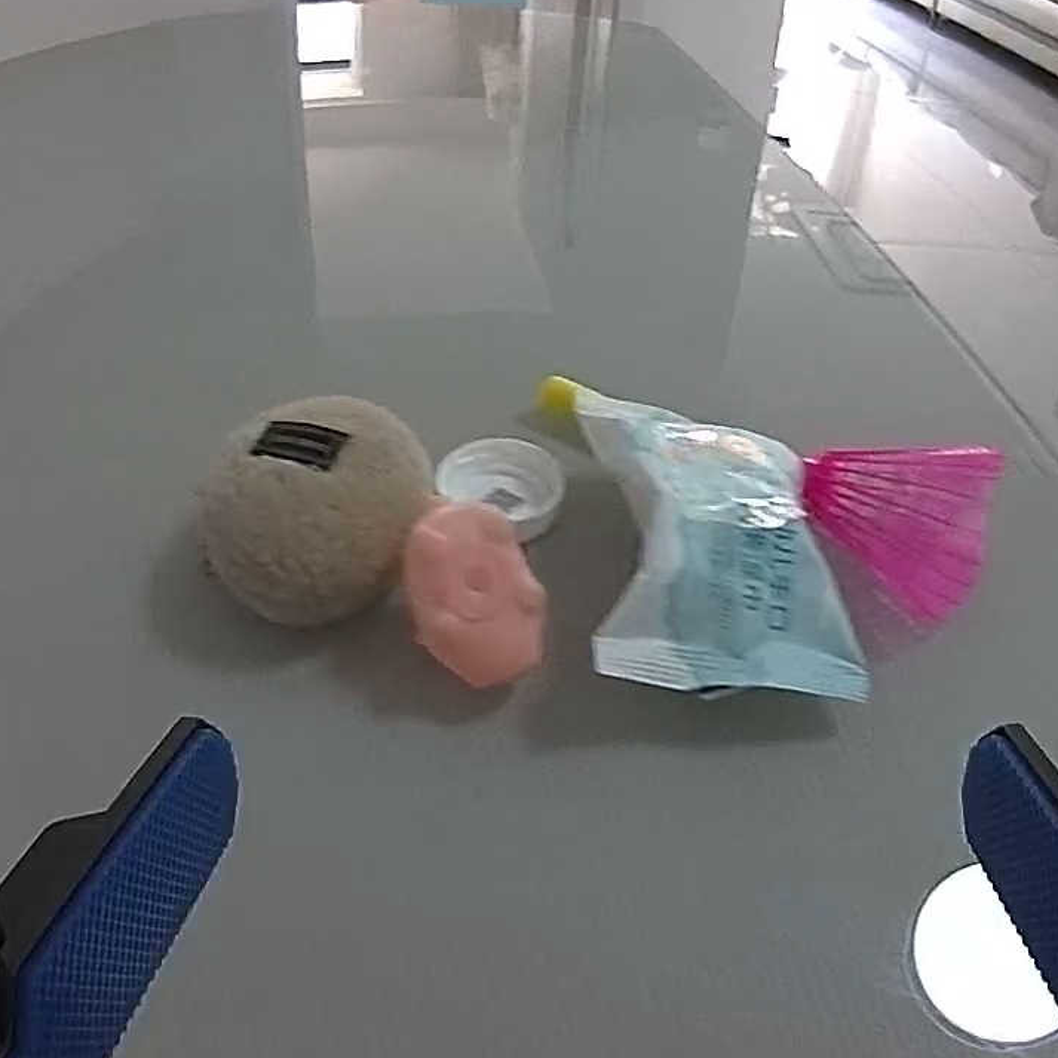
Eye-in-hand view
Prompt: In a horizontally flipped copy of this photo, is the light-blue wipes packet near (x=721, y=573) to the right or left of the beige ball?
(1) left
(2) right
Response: (1)

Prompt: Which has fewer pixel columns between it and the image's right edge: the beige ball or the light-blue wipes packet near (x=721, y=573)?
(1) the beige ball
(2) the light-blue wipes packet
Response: (2)

